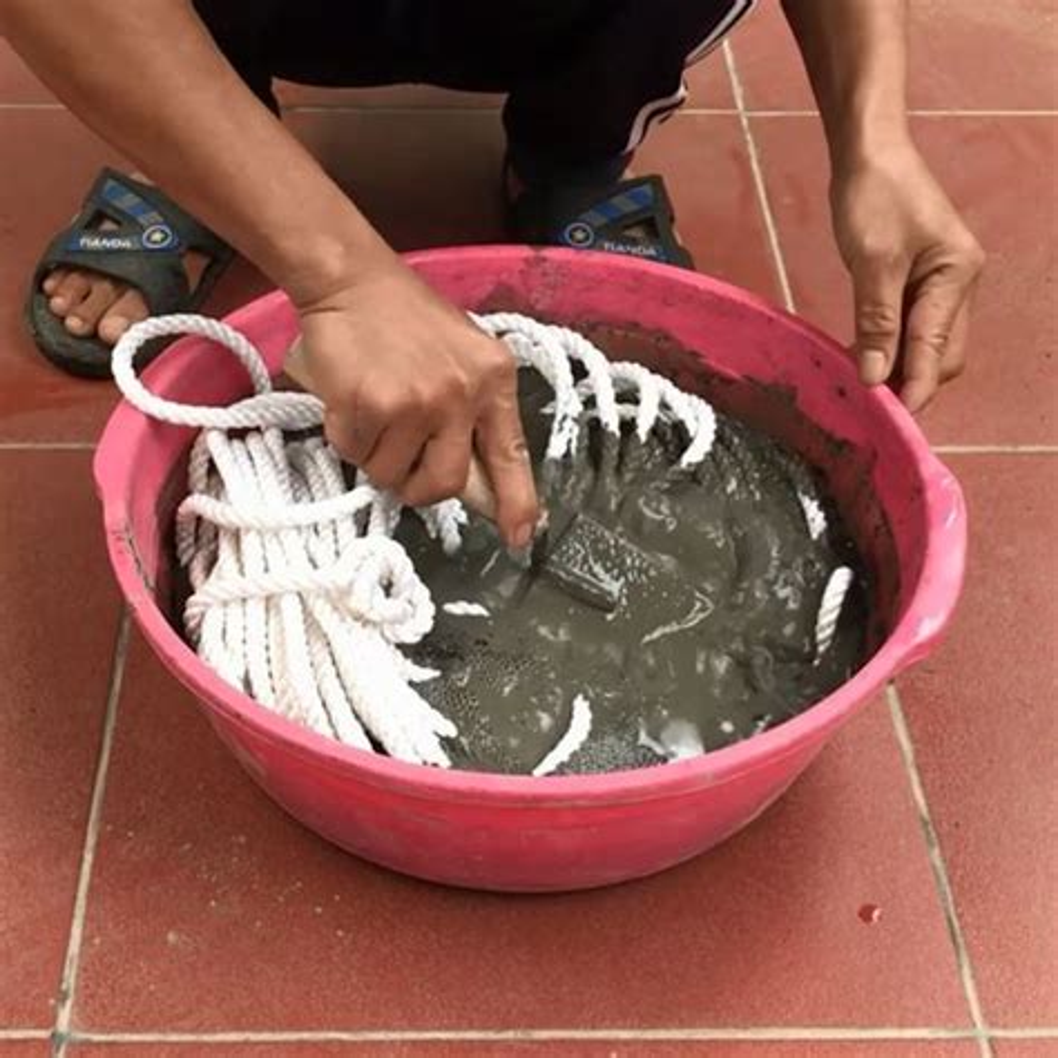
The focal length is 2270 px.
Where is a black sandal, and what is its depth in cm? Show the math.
Location: (123, 262)
Edge pixels: (41, 349), (179, 208)
Apparent size = √((179 − 41)² + (349 − 208)²) = 197 px
True size ≈ 12.4 cm
Distance from the camera = focal length × true size ÷ apparent size = 2270 × 12.4 ÷ 197 = 142.9 cm
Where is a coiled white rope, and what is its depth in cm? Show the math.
Location: (335, 541)
Edge pixels: (188, 601), (710, 420)
Apparent size = √((710 − 188)² + (601 − 420)²) = 552 px
True size ≈ 27.8 cm
Distance from the camera = focal length × true size ÷ apparent size = 2270 × 27.8 ÷ 552 = 114.3 cm
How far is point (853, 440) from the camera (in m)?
1.216
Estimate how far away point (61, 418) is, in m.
1.376
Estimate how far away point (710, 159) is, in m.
1.613
